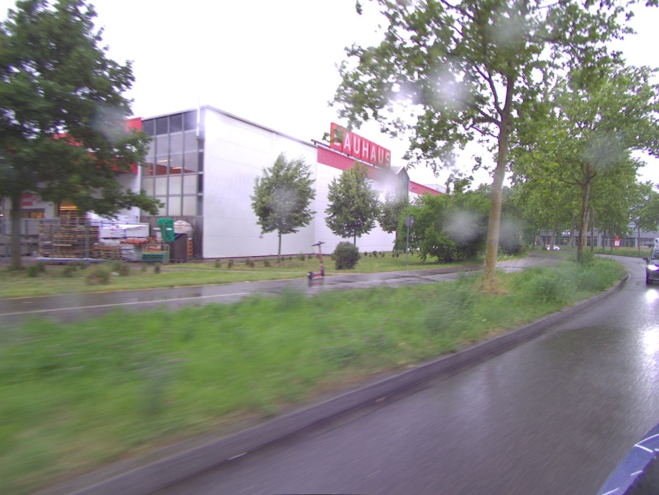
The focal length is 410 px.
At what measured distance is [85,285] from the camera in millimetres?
10646

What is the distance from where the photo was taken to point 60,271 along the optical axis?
618 inches

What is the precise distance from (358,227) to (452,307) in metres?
24.0

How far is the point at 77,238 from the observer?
20.3 metres

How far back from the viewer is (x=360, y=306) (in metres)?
7.80

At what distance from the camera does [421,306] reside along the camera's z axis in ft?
24.9

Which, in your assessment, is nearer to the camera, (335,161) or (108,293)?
(108,293)

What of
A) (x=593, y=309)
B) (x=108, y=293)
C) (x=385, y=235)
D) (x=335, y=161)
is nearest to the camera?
(x=108, y=293)

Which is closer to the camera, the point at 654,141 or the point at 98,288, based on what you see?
the point at 98,288

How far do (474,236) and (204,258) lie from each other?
16.9m

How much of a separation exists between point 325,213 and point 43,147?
81.8 ft

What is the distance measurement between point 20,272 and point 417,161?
49.0 ft

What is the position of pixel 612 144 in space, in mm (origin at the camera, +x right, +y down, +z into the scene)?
(15583, -5425, 22844)

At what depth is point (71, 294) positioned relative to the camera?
888 cm

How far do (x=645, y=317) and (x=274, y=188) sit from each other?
18.2 m

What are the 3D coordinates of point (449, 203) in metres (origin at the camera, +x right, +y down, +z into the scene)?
(7.90, -2.81, 26.98)

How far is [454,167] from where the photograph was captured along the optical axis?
14.5m

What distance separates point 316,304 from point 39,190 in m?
10.9

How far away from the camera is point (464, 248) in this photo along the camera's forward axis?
30282 mm

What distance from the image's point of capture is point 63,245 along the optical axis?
66.8 feet

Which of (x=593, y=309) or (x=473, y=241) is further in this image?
(x=473, y=241)

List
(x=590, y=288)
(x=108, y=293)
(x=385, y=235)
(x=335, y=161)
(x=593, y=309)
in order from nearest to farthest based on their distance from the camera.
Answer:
1. (x=108, y=293)
2. (x=593, y=309)
3. (x=590, y=288)
4. (x=335, y=161)
5. (x=385, y=235)

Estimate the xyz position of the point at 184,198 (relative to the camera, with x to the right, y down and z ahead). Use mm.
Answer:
(-8912, -2912, 24896)
